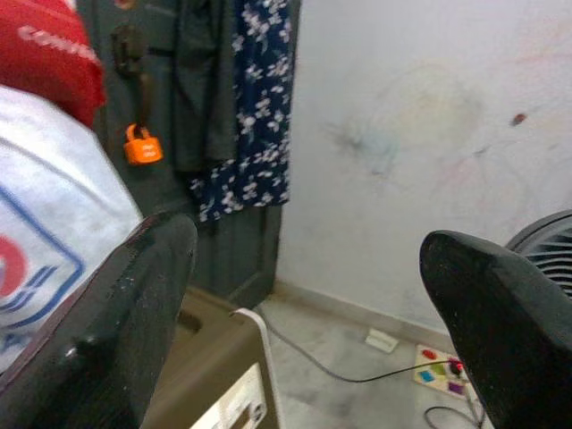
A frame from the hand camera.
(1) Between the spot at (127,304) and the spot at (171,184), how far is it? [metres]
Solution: About 0.875 metres.
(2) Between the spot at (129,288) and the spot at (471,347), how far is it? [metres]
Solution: About 0.071 metres.
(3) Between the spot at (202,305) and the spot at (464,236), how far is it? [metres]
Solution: About 0.294 metres.
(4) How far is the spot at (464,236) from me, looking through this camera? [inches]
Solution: Depth: 3.6 inches.
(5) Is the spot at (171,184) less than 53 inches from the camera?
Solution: Yes
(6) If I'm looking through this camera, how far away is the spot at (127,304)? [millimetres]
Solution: Depth: 61 millimetres.
